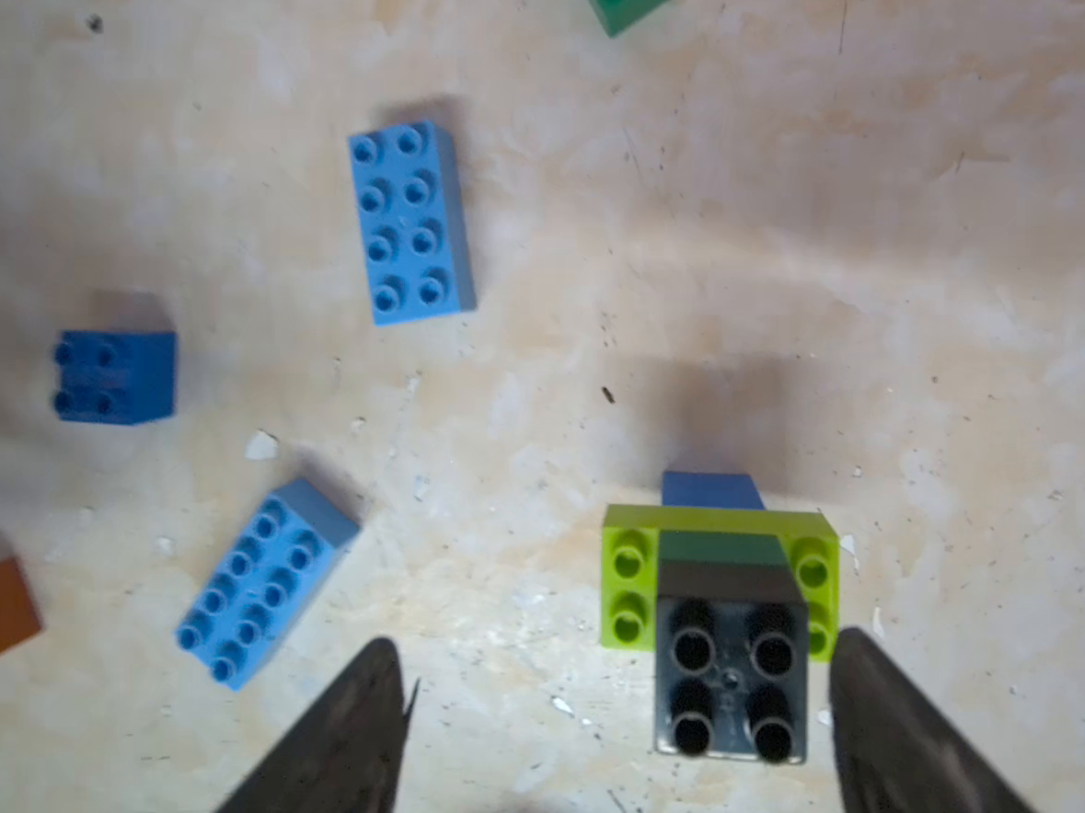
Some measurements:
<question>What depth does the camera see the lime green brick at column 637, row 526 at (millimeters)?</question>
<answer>It's roughly 170 millimeters from the lens.</answer>
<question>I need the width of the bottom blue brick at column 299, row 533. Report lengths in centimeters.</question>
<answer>It measures about 3.3 centimeters.</answer>
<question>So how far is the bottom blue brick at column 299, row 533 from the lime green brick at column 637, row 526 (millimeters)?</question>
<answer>It's about 129 millimeters.</answer>
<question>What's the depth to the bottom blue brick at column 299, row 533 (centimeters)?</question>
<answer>The bottom blue brick at column 299, row 533 sits about 22.0 centimeters away.</answer>
